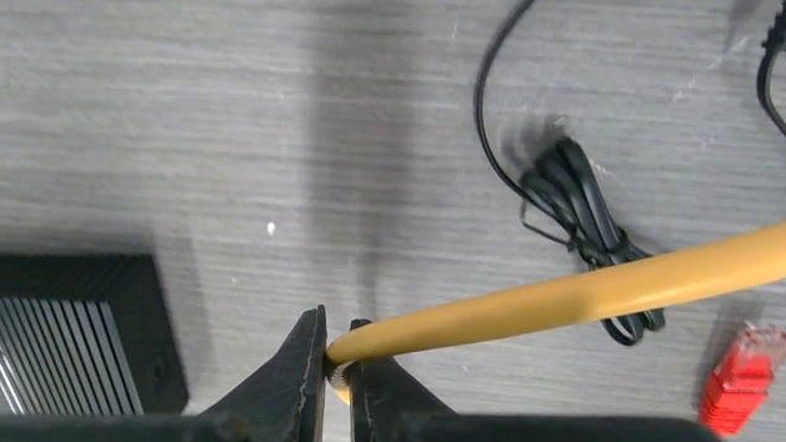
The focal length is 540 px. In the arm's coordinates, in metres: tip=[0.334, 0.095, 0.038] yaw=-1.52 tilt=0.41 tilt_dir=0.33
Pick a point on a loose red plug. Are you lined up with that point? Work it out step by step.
Loose red plug: at (744, 365)
Where the gripper would land: (349, 280)
Gap right in the image ≈ 0.119 m
Gap up in the image ≈ -0.015 m
Image right, in the arm's axes = (cos(yaw), sin(yaw)) = (cos(-1.52), sin(-1.52)) = (0.051, -0.999)
Image up, in the arm's axes = (-sin(yaw), cos(yaw)) = (0.999, 0.051)
Move = gap right × image right + gap up × image up = 0.119 × (0.051, -0.999) + (-0.015) × (0.999, 0.051) = (-0.009, -0.120) m
Target = tip + move = (0.334, 0.095) + (-0.009, -0.120) = (0.325, -0.025) m
Length of the move = √((-0.009)² + (-0.120)²) = 0.120 m
Lined up (within 0.02 m)? 0.120 ≥ 0.02, so no
